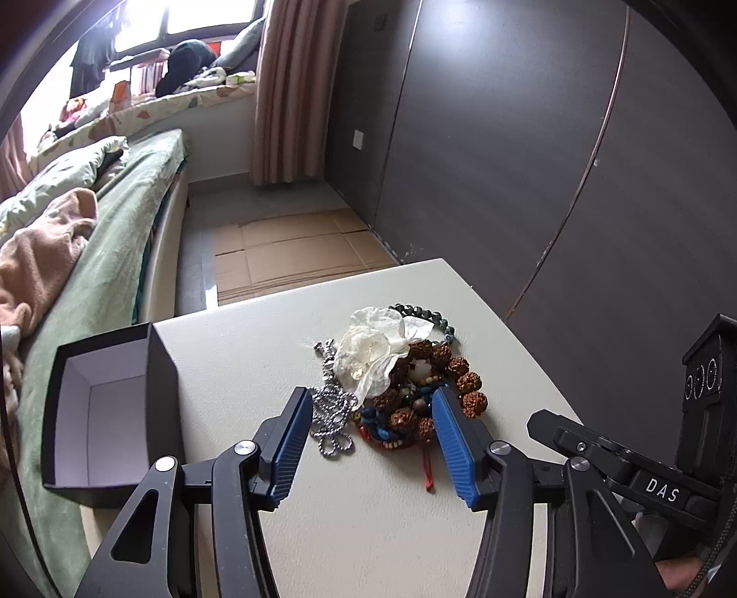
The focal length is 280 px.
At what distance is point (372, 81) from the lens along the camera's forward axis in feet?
2.95

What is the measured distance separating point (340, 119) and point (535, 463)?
162.7 cm

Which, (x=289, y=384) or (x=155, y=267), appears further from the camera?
(x=155, y=267)

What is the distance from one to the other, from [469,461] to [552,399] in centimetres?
21.8

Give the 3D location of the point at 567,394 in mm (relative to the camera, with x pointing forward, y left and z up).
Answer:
(548, -477, -181)

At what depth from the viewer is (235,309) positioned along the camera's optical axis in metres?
0.25

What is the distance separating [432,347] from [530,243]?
512mm

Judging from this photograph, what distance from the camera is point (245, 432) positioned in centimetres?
17.8

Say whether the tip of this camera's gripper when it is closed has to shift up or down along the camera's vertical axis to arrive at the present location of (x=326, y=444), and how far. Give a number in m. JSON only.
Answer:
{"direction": "down", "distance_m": 0.053}

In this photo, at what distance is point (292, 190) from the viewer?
147.1cm

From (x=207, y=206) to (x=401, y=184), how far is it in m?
1.04

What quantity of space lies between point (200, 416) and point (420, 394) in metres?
0.17

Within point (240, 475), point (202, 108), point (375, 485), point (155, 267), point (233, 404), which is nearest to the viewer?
point (240, 475)

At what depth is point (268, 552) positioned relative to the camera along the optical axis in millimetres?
124

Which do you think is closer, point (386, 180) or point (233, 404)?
point (233, 404)

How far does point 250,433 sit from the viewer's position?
7.04 inches

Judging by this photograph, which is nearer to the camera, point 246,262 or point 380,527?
point 380,527

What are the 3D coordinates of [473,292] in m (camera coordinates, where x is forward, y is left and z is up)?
(0.317, -0.121, 0.032)

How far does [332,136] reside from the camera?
1.37m

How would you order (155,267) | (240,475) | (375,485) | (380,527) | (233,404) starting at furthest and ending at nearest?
(155,267), (233,404), (375,485), (380,527), (240,475)

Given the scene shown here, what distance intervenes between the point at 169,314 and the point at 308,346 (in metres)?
0.58

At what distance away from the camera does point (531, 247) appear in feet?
1.87

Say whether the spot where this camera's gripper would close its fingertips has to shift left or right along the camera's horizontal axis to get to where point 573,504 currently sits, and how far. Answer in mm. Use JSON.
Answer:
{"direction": "right", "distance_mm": 52}

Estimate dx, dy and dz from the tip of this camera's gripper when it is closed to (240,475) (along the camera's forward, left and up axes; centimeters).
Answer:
(-6.8, 3.5, -0.8)

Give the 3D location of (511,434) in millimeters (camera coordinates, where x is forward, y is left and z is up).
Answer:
(203, -119, -96)

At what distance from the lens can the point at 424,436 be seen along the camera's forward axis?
0.17m

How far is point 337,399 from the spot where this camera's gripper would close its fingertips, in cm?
8.5
